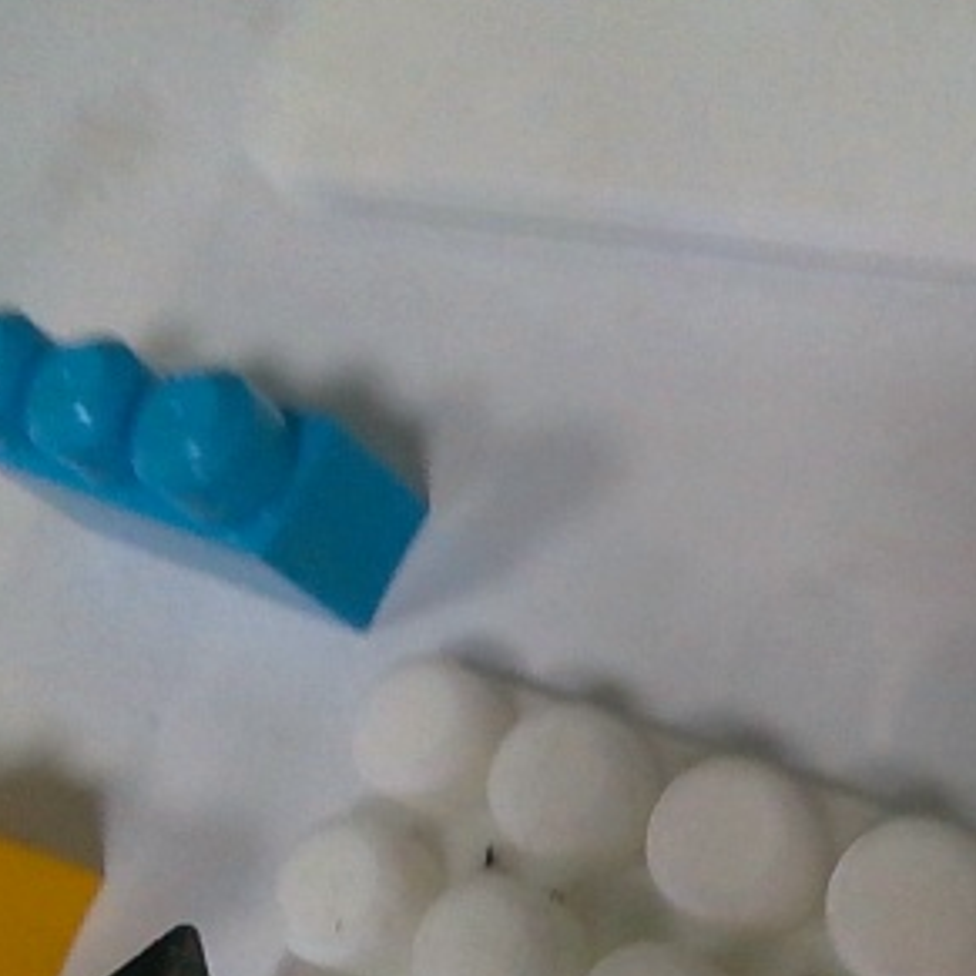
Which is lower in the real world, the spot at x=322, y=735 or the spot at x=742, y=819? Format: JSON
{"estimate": "spot at x=322, y=735"}
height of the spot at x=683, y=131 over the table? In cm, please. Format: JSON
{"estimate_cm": 1.6}
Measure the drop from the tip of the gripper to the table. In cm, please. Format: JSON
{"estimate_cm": 14.0}
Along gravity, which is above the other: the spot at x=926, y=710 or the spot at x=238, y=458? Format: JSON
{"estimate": "spot at x=238, y=458"}
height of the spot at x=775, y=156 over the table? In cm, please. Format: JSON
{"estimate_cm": 1.6}
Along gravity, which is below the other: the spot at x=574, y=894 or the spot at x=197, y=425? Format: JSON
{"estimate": "spot at x=574, y=894"}
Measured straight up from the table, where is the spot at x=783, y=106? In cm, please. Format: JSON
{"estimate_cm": 1.7}
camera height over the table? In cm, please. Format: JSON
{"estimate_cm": 23.6}
